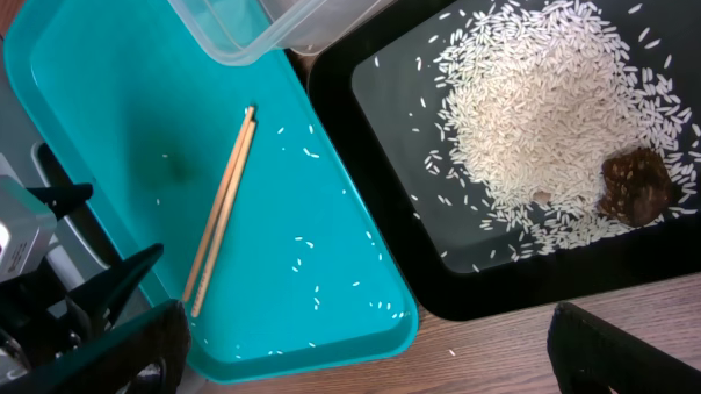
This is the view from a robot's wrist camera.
### how far should the hand go to the side and up or down to be in front of the teal tray at (x=129, y=98)
I need it in inches. A rough figure will do. Answer in a sentence.
Jog 9 in to the left and 0 in up.

### Where do I need to move, side to side and up and down, to be pointing at the chopstick at (x=250, y=110)? I need it in inches. A rough figure will do. Answer in a sentence.
Shift 4 in to the left and 0 in up.

### Tell me the gap between the fingertips and the black tray at (x=680, y=248). I need it in inches. A rough figure will do. Tell me briefly.
8 in away.

